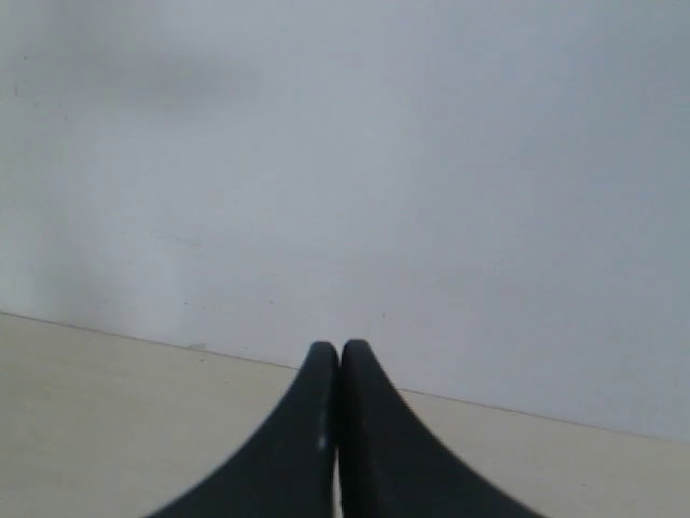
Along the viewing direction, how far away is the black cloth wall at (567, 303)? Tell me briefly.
I can't spot any black cloth wall.

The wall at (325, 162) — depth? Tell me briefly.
The wall at (325, 162) sits 50.7 cm from the camera.

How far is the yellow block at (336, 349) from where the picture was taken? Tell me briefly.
There isn't a yellow block in this view.

